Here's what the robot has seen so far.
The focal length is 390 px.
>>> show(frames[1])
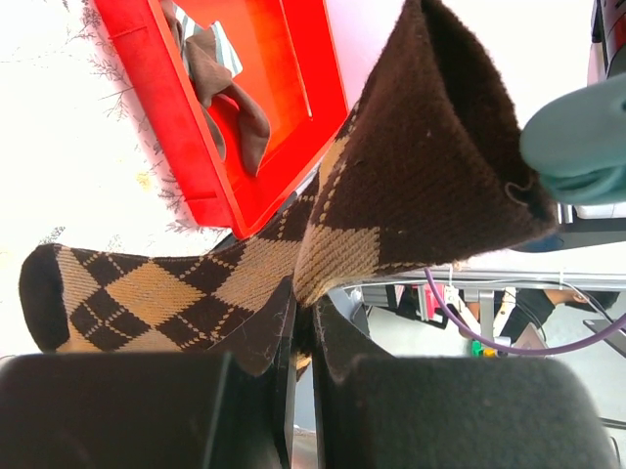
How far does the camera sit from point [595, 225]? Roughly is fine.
0.36m
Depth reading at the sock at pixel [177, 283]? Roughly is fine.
0.18m
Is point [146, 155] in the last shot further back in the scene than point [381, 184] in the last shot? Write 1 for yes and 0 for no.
1
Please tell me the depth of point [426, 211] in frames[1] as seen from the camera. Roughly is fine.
0.11m
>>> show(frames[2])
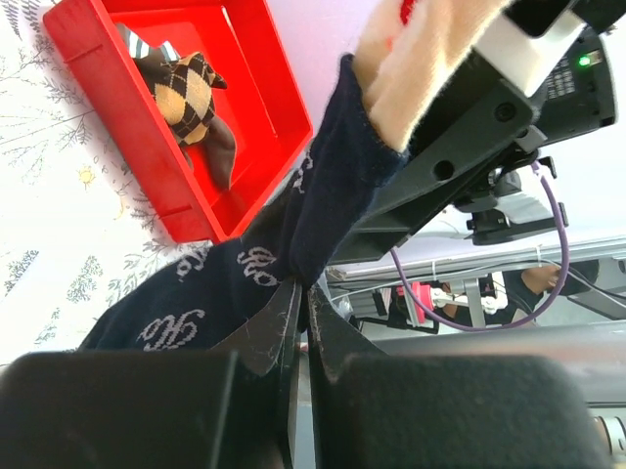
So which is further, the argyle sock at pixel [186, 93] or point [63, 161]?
the argyle sock at pixel [186, 93]
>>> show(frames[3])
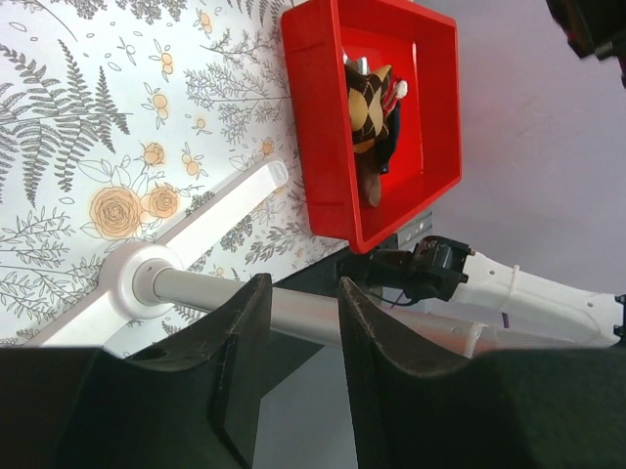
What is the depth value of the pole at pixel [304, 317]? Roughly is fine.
0.19m
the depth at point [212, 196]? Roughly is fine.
0.36m
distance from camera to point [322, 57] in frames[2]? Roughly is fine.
0.72m
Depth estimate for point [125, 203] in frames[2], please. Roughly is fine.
0.41m
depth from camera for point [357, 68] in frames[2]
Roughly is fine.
0.10m
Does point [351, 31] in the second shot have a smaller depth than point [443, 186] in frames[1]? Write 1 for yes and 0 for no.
0
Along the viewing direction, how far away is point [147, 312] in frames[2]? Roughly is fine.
0.15m
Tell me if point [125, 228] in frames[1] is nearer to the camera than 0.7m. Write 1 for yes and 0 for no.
1
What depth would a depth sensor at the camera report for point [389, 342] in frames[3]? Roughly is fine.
0.08m
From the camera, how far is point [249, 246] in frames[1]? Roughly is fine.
0.17m
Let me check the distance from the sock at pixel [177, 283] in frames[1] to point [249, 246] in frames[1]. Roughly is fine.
0.04m
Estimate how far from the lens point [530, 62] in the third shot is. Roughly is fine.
0.66m
